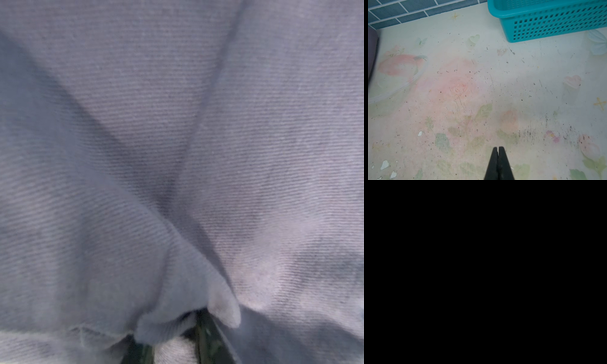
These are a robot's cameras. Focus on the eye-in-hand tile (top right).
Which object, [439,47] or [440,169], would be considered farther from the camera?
[439,47]

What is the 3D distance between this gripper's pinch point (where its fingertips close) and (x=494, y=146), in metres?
0.14

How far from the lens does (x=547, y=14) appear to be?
7.95 inches

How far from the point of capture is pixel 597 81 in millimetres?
210

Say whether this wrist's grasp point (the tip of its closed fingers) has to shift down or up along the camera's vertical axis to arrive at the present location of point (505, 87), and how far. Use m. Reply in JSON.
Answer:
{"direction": "up", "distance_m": 0.059}

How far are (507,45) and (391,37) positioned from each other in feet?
1.46

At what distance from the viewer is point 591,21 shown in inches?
8.84

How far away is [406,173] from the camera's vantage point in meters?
0.24

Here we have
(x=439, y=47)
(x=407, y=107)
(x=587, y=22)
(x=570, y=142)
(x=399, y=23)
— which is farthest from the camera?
(x=399, y=23)

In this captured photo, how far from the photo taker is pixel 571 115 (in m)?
0.20

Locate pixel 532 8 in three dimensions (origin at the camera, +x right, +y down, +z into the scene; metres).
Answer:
(0.083, -0.136, 0.179)

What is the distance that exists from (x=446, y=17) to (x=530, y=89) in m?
0.39

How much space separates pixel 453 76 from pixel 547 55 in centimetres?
26.3

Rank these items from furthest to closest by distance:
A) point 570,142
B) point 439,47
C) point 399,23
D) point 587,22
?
point 399,23 → point 439,47 → point 587,22 → point 570,142

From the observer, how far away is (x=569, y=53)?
24.6 cm

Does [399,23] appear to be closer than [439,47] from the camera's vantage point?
No

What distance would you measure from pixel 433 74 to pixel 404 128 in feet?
0.50

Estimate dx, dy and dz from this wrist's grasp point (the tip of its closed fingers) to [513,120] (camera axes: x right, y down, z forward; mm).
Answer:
(50, 13, 131)

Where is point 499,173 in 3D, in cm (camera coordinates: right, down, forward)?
(0.8, 5.2, 6.6)

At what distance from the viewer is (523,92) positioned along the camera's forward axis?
23.9cm

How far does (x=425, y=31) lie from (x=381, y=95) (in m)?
0.24

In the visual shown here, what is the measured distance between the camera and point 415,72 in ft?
1.10

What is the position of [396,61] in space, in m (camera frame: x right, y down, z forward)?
(-0.305, -0.088, 0.370)

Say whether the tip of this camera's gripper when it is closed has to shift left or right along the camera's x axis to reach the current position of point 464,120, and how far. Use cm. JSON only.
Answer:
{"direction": "left", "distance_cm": 6.3}

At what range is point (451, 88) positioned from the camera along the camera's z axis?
0.945ft

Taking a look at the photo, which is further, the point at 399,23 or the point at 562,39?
the point at 399,23
